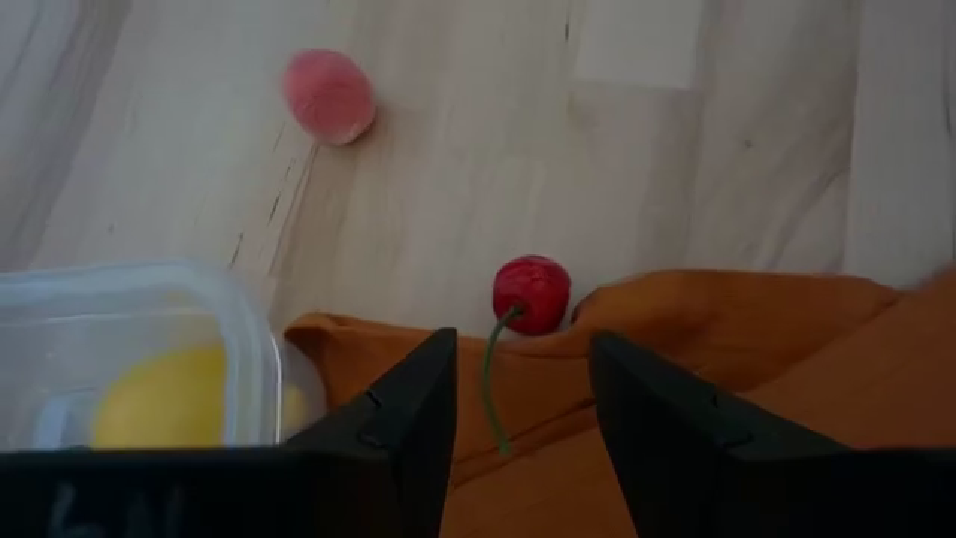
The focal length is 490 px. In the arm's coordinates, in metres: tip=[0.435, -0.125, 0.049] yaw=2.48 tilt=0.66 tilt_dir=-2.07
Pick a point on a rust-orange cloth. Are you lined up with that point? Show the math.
Rust-orange cloth: pixel (831, 345)
Where the gripper would land, going straight down: (529, 369)
Error right in the image ≈ 0.083 m
Error up in the image ≈ 0.005 m
Image right, in the arm's axes = (cos(yaw), sin(yaw)) = (cos(2.48), sin(2.48)) = (-0.789, 0.614)
Image up, in the arm's axes = (-sin(yaw), cos(yaw)) = (-0.614, -0.789)
Move = error right × image right + error up × image up = 0.083 × (-0.789, 0.614) + 0.005 × (-0.614, -0.789) = (-0.069, 0.047) m
New position = tip + move = (0.435, -0.125) + (-0.069, 0.047) = (0.366, -0.078) m
Length of the move = √((-0.069)² + 0.047²) = 0.083 m
Lined up (within 0.02 m)? 0.083 ≥ 0.02, so no
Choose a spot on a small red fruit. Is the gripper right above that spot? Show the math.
Small red fruit: pixel (532, 281)
Where the gripper would land, going straight down: (529, 369)
Error right in the image ≈ 0.002 m
Error up in the image ≈ 0.025 m
Image right, in the arm's axes = (cos(yaw), sin(yaw)) = (cos(2.48), sin(2.48)) = (-0.789, 0.614)
Image up, in the arm's axes = (-sin(yaw), cos(yaw)) = (-0.614, -0.789)
Move = error right × image right + error up × image up = 0.002 × (-0.789, 0.614) + 0.025 × (-0.614, -0.789) = (-0.017, -0.018) m
New position = tip + move = (0.435, -0.125) + (-0.017, -0.018) = (0.418, -0.143) m
Length of the move = √((-0.017)² + (-0.018)²) = 0.025 m
Lined up (within 0.02 m)? 0.025 ≥ 0.02, so no
